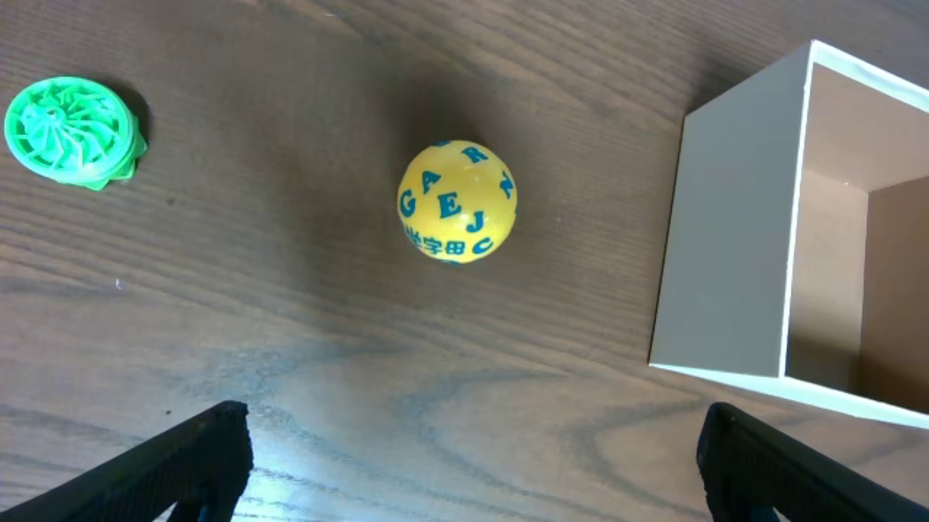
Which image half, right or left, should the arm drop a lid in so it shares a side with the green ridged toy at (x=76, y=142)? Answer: Left
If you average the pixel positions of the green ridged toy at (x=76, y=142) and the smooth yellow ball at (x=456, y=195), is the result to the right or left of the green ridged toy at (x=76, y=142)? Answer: Right
